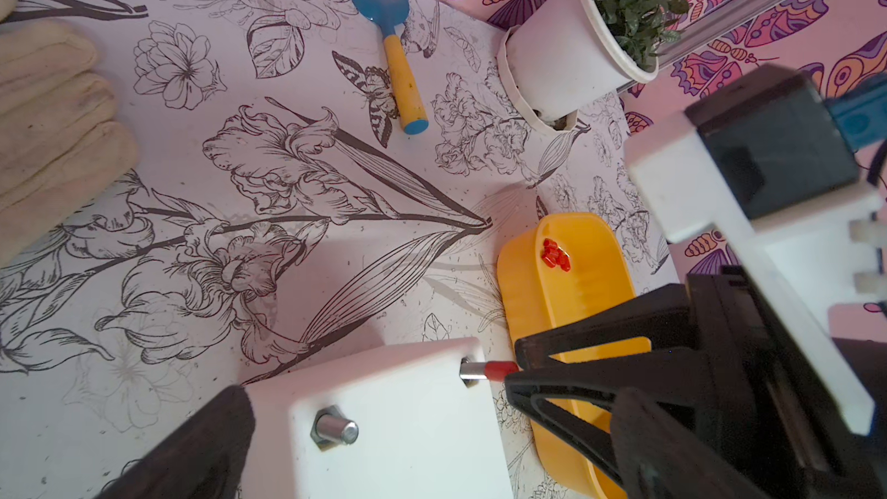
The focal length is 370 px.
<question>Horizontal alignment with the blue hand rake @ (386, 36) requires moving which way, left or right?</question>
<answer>left</answer>
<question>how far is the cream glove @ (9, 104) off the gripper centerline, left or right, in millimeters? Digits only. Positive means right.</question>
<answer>-225</answer>
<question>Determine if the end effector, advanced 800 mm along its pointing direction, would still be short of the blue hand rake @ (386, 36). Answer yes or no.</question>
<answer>No.</answer>
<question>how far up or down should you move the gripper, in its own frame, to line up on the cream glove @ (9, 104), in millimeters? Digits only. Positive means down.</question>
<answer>-42</answer>
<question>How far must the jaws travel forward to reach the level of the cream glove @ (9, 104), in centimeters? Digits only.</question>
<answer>13.4</answer>
